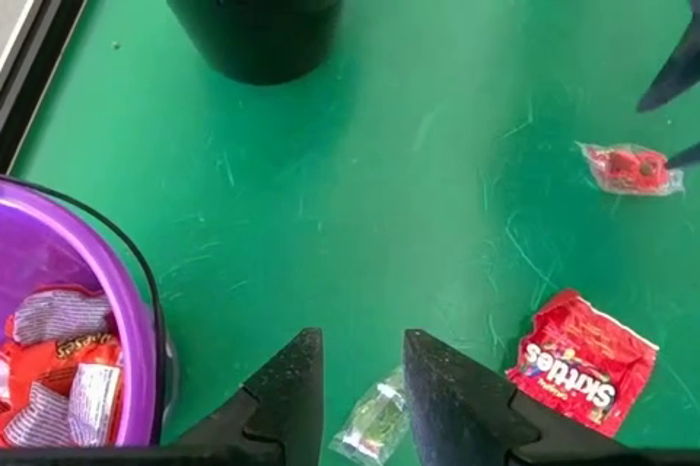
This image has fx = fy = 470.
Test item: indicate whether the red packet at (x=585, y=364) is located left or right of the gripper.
right
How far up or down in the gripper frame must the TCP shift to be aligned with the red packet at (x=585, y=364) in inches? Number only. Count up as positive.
-4
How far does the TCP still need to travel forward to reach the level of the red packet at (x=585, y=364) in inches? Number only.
6
